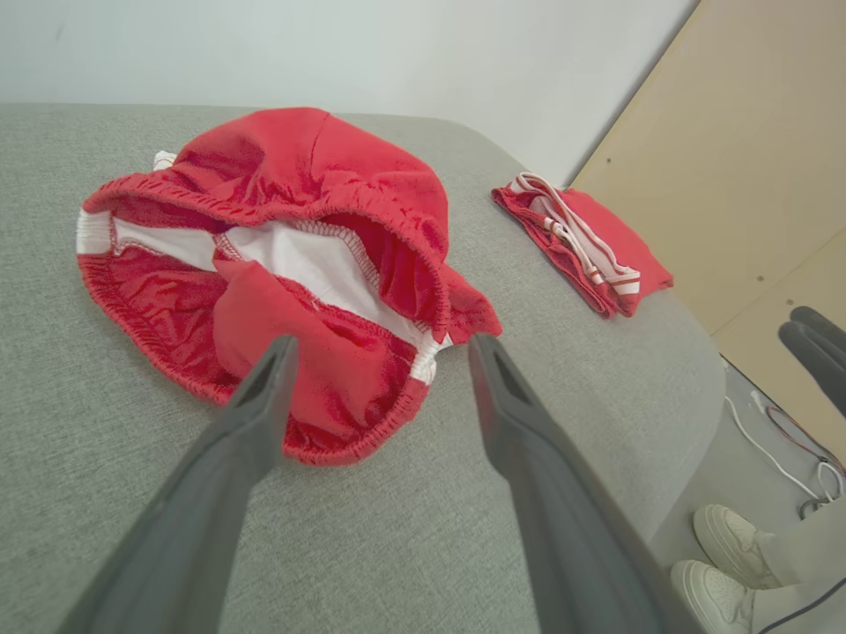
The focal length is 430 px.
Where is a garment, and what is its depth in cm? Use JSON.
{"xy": [271, 239], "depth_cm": 16.5}
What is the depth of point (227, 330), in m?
0.164
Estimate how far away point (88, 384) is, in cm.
17.3
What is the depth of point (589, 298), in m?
0.373
